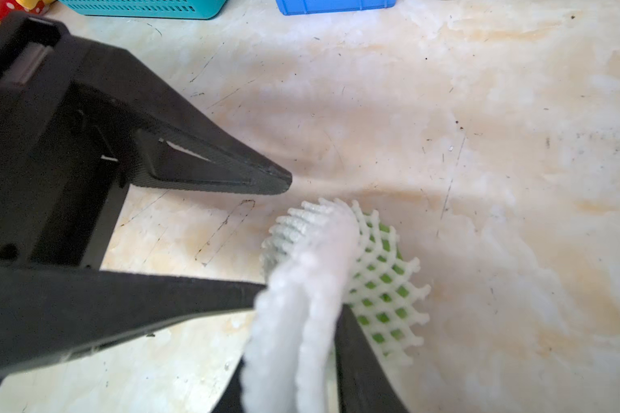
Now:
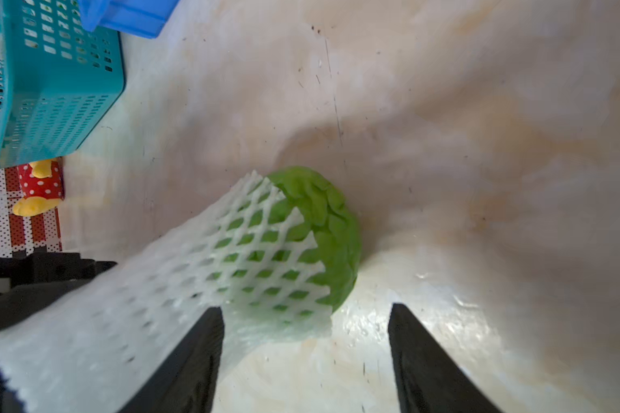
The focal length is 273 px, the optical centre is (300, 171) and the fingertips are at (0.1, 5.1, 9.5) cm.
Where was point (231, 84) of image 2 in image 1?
[349, 102]
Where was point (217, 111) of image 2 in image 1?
[317, 109]
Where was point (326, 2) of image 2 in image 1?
[478, 115]
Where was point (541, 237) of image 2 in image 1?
[595, 389]
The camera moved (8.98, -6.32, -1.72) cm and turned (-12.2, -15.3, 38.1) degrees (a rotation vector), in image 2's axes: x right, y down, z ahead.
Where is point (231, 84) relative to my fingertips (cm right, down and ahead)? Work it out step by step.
Match in image 1: (349, 102)
Lens distortion: small
With the camera's turn undone = (349, 102) rotated by (12.2, 15.3, -38.1) degrees = (348, -12)
Parallax in x = 348 − 231 = 117 px
Pixels from centre = 348 − 300 = 48 px
Depth = (focal length × move right − pixels from centre × move ahead) / parallax = (273 × 8.98 − 48 × (-1.72)) / 117 = (2451.54 − (-82.56)) / 117 = 2534.1 / 117 = 21.7 cm
Right of the camera ≈ -5.4 cm
Down from the camera ≈ -6.4 cm
Offset = (right, down, depth) − fingertips = (-5.4, -6.4, 21.7) − (0.1, 5.1, 9.5) = (-5.5, -11.5, 12.2) cm
Between the fingers? no
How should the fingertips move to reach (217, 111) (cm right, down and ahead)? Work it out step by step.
Match in image 1: (317, 109)
Lens distortion: small
With the camera's turn undone = (317, 109) rotated by (12.2, 15.3, -38.1) degrees = (324, 23)
Parallax in x = 324 − 217 = 107 px
Pixels from centre = 324 − 300 = 24 px
Depth = (focal length × move right − pixels from centre × move ahead) / parallax = (273 × 8.98 − 24 × (-1.72)) / 107 = (2451.54 − (-41.28)) / 107 = 2492.82 / 107 = 23.3 cm
Right of the camera ≈ -7.1 cm
Down from the camera ≈ -4.8 cm
Offset = (right, down, depth) − fingertips = (-7.1, -4.8, 23.3) − (0.1, 5.1, 9.5) = (-7.2, -9.9, 13.8) cm
Between the fingers? no
